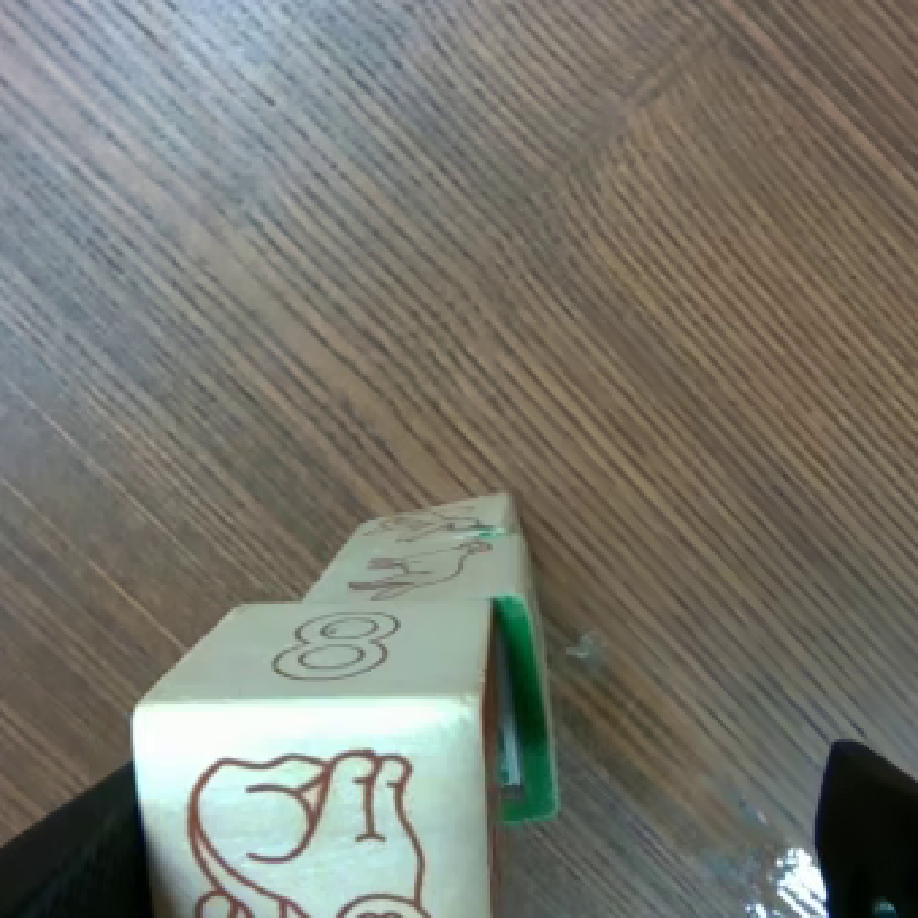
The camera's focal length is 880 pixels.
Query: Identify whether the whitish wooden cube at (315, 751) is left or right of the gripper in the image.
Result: Left.
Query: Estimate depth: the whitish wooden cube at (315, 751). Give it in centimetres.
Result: ~7.0 centimeters.
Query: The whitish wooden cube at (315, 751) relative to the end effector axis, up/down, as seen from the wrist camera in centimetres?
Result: Up 2.1 centimeters.
